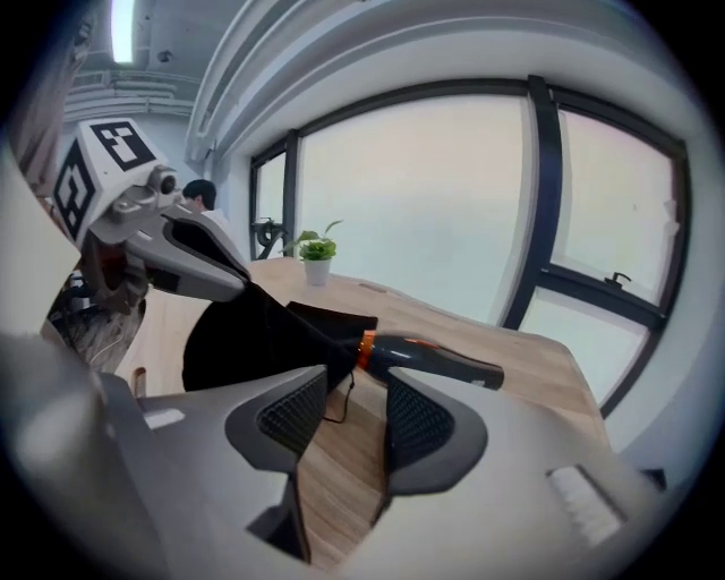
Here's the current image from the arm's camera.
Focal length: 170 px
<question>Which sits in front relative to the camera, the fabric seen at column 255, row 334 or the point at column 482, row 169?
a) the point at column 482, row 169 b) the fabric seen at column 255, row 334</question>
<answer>b</answer>
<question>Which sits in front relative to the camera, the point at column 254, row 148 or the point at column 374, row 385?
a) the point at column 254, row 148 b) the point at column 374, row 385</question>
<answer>b</answer>
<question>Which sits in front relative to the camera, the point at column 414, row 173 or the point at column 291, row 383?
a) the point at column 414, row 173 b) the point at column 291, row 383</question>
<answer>b</answer>
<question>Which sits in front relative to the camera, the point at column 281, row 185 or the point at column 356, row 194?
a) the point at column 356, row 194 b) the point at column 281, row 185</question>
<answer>a</answer>
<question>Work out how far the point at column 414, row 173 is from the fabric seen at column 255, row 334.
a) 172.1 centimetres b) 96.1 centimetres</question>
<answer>b</answer>
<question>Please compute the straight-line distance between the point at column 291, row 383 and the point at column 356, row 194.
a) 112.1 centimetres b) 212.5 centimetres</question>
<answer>a</answer>
